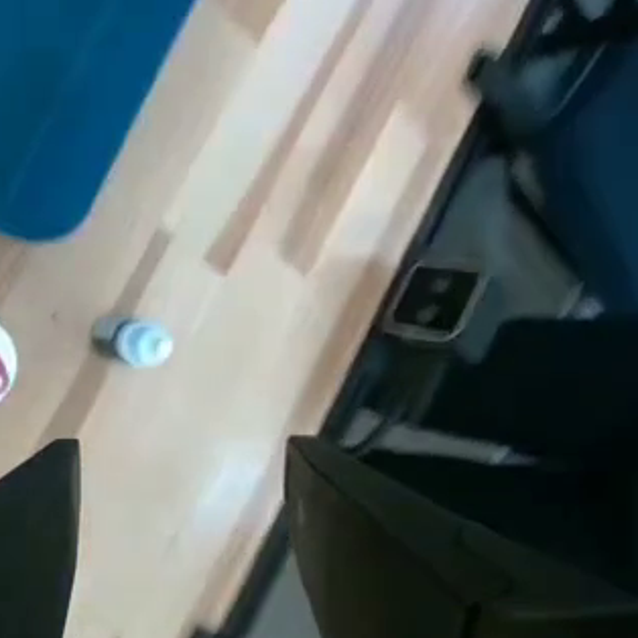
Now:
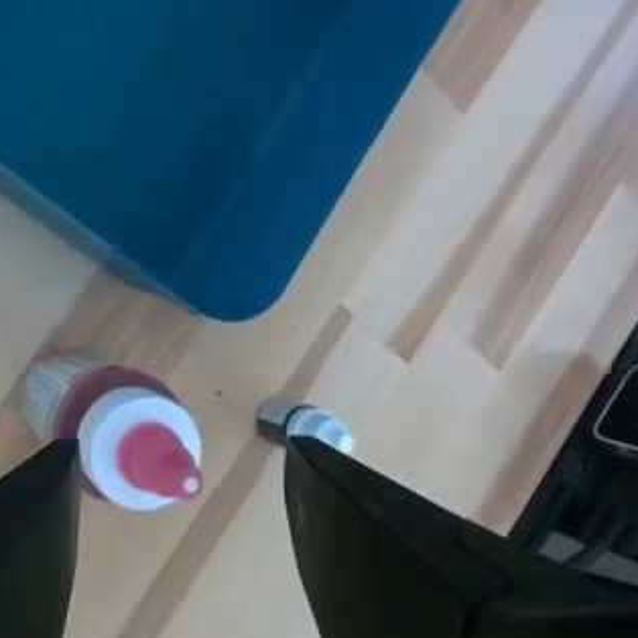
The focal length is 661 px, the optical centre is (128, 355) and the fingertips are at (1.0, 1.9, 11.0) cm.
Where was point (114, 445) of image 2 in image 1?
out of view
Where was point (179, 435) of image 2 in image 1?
out of view
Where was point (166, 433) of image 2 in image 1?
out of view
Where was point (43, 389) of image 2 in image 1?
out of view
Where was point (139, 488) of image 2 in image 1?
out of view
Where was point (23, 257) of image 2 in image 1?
out of view
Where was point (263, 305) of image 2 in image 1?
[71, 225]
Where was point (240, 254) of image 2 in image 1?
[54, 182]
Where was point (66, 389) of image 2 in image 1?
out of view
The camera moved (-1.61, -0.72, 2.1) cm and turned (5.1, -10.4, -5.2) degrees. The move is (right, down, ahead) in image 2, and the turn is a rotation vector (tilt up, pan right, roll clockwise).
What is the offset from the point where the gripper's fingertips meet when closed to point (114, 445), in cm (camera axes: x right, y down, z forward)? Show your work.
Match in image 1: out of view, so can't triangulate
Depth by eye ~ 14.8 cm
Right of the camera = (x - centre x) * depth / focal length = (114 - 128) * 14.8 / 661 = -0.3 cm
Down from the camera = (y - centre y) * depth / focal length = (445 - 355) * 14.8 / 661 = 2.0 cm
From the fingertips = (right, down, depth) - fingertips = (-0.3, 2.0, 14.8) - (1.0, 1.9, 11.0) = (-1.3, 0.1, 3.8) cm
Would the fingertips close on that exact spot? no
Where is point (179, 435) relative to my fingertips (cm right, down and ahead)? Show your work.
Match in image 1: out of view, so can't triangulate
Depth by eye ~ 15.1 cm
Right of the camera = (x - centre x) * depth / focal length = (179 - 128) * 15.1 / 661 = 1.2 cm
Down from the camera = (y - centre y) * depth / focal length = (435 - 355) * 15.1 / 661 = 1.8 cm
From the fingertips = (right, down, depth) - fingertips = (1.2, 1.8, 15.1) - (1.0, 1.9, 11.0) = (0.2, -0.1, 4.1) cm
Would the fingertips close on that exact spot? no
